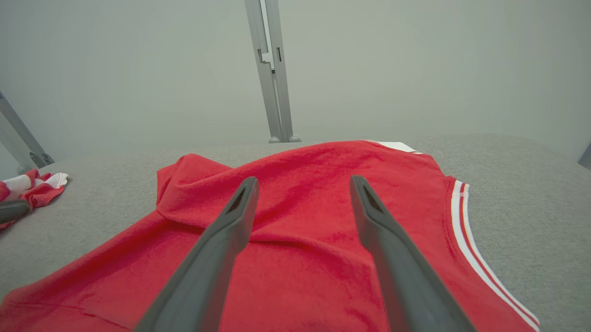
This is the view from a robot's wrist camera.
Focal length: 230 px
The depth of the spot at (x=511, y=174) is 293 mm.
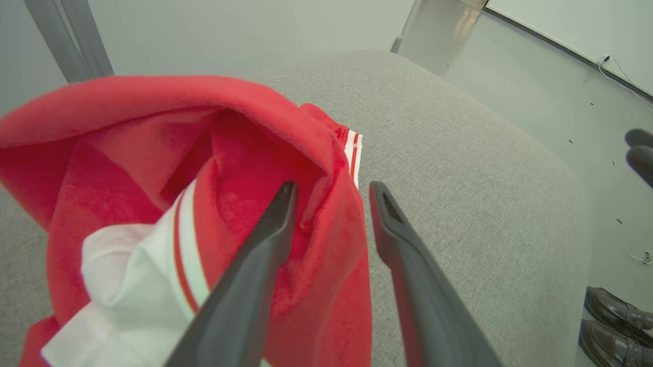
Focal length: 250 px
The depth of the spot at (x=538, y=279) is 232 mm.
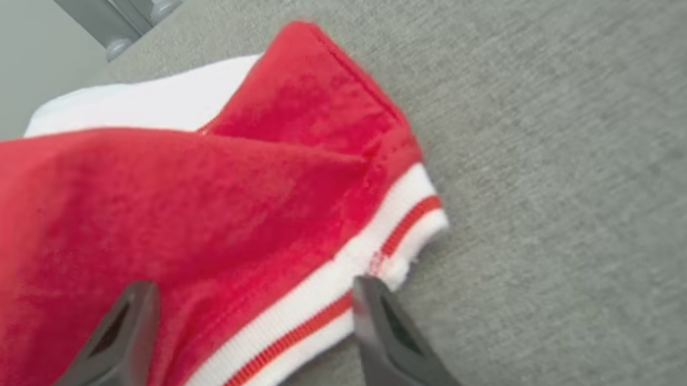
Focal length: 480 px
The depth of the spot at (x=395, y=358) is 84 mm.
